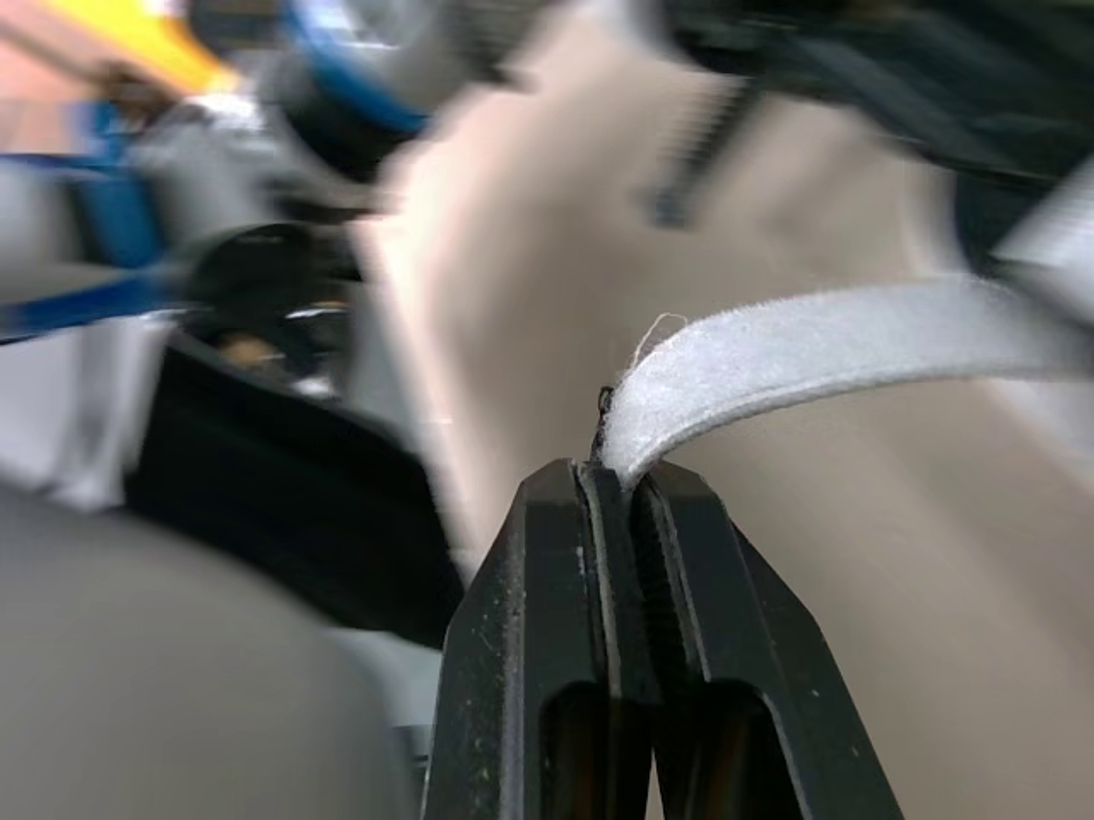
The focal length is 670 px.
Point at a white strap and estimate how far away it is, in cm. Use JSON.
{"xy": [821, 351], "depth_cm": 7.5}
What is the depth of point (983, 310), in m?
0.078
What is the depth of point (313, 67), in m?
0.204
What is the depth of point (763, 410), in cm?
7.4
